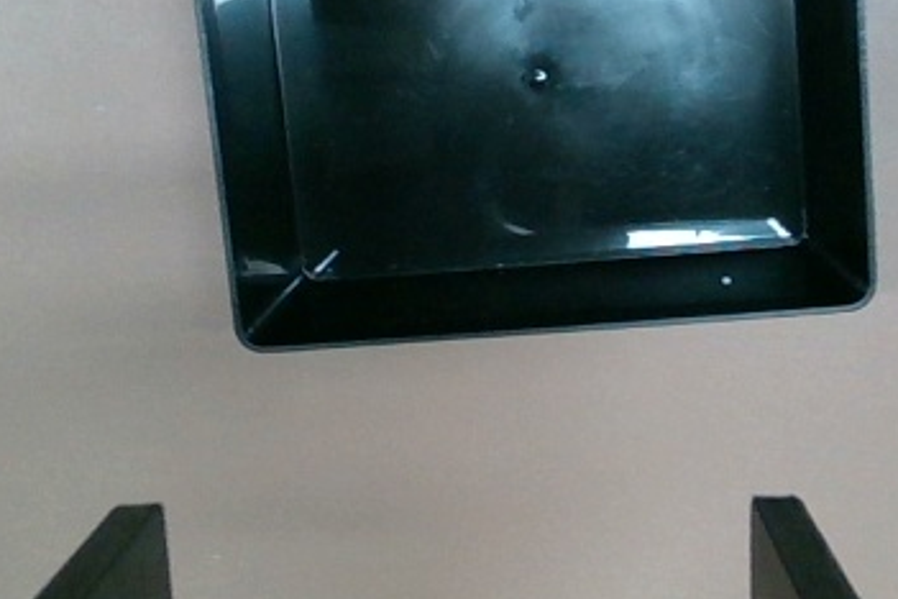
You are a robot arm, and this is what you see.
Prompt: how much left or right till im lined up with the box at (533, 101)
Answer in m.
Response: right: 0.02 metres

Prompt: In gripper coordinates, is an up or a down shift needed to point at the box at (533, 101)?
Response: up

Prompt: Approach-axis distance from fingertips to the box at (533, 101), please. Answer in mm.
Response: 425 millimetres

